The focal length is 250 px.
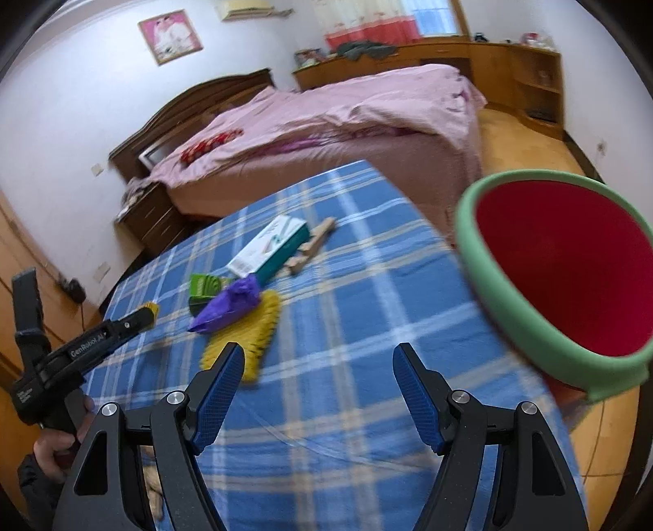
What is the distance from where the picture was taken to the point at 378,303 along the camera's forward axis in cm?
18.8

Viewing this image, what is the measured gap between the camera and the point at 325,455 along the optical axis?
12.1cm

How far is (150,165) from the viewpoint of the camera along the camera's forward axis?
1.554 metres

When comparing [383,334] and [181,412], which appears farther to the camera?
[383,334]

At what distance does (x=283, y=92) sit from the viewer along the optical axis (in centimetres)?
224.6

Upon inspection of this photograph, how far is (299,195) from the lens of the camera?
35.4 cm

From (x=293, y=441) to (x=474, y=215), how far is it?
8.59 inches

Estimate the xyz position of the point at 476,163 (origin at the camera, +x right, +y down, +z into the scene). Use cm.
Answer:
(43.0, -29.8, 59.0)

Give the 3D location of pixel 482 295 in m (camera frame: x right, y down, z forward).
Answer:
(0.103, 0.019, 0.143)

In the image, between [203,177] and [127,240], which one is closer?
[203,177]

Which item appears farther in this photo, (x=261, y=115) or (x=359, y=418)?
(x=261, y=115)

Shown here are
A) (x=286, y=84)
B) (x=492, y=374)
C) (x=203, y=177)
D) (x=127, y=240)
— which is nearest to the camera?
(x=492, y=374)

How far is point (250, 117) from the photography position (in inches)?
72.53

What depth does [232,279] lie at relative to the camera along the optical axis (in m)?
0.261

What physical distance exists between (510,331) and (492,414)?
3.13 inches

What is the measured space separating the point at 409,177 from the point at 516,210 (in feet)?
1.664

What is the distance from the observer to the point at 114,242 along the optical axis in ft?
4.899

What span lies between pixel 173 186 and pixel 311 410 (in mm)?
1741

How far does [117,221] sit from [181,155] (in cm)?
67.6

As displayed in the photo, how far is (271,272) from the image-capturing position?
9.79 inches

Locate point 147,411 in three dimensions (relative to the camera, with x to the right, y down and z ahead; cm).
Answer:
(-6.4, 5.1, 6.2)

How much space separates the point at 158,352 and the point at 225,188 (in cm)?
113.7

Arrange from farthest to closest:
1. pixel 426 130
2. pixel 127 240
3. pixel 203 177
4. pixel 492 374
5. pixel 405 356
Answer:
pixel 127 240, pixel 203 177, pixel 426 130, pixel 492 374, pixel 405 356
